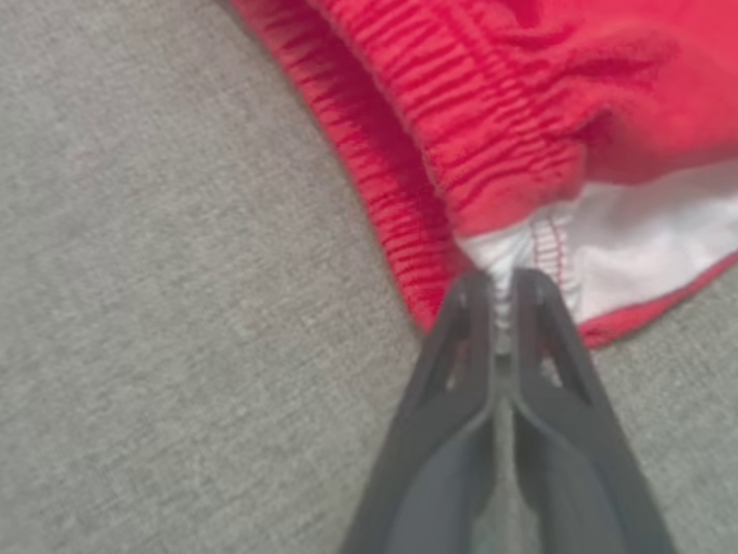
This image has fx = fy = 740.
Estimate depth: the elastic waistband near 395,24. 4.2 inches
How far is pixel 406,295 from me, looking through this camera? 4.5 inches
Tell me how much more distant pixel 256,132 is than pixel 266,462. 0.8 inches
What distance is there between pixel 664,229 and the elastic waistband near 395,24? 2.1 inches
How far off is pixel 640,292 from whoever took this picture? 4.5 inches
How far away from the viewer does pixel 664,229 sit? 4.5 inches
